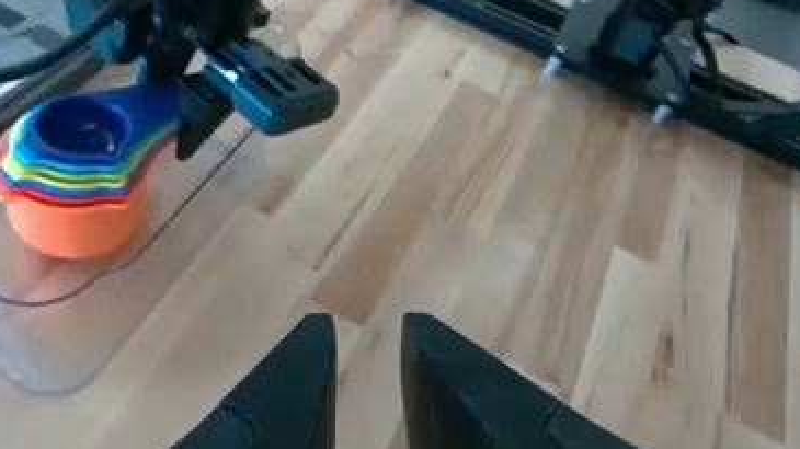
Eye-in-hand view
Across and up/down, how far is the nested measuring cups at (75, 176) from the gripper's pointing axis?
Go 138 millimeters to the left and 50 millimeters down.
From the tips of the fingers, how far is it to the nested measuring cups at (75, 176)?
Estimated at 309 millimeters.
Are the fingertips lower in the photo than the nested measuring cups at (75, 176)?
Yes.
